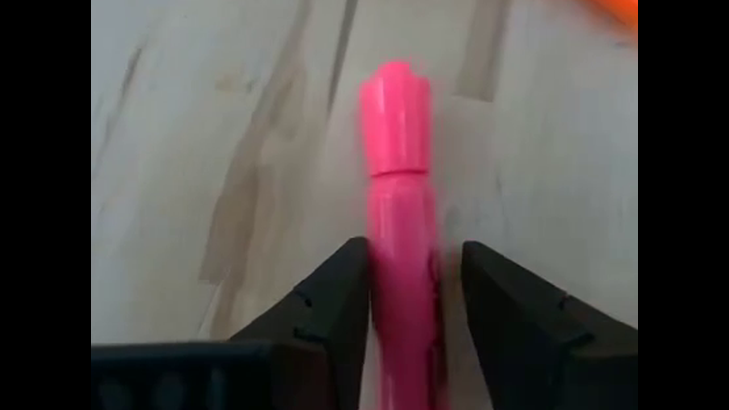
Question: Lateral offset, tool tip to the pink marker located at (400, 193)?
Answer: 0.5 cm left

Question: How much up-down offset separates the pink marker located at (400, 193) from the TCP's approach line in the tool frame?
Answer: 1.8 cm up

